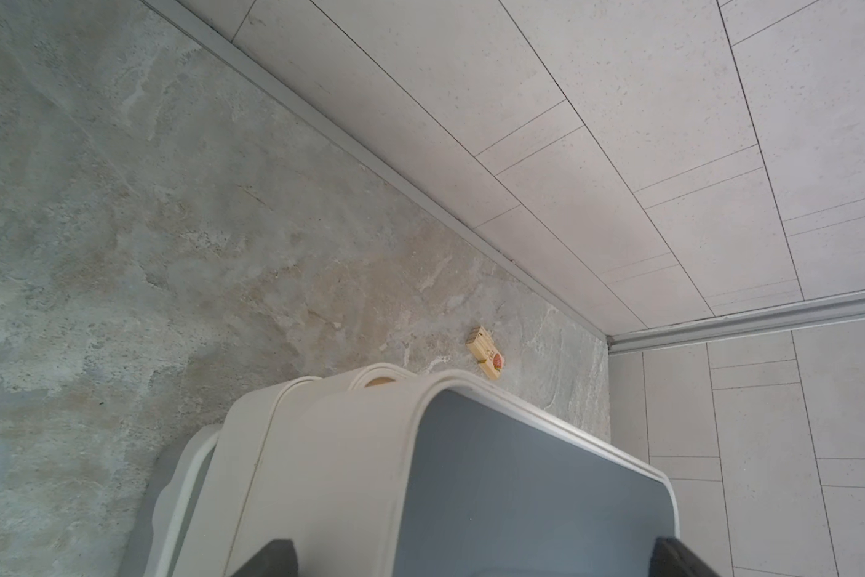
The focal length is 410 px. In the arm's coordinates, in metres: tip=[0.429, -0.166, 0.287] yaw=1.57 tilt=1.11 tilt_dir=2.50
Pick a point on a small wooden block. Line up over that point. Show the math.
Small wooden block: at (486, 353)
Where the gripper would land: (208, 512)
Error right in the picture ≈ 0.308 m
Error up in the picture ≈ 0.144 m
Picture right, in the arm's axes = (cos(yaw), sin(yaw)) = (cos(1.57), sin(1.57)) = (0.001, 1.000)
Picture up, in the arm's axes = (-sin(yaw), cos(yaw)) = (-1.000, 0.001)
Move = error right × picture right + error up × picture up = 0.308 × (0.001, 1.000) + 0.144 × (-1.000, 0.001) = (-0.144, 0.308) m
Target = tip + move = (0.429, -0.166) + (-0.144, 0.308) = (0.285, 0.142) m
Distance to move = √((-0.144)² + 0.308²) = 0.340 m
Lined up already (within 0.02 m)? 0.340 ≥ 0.02, so no
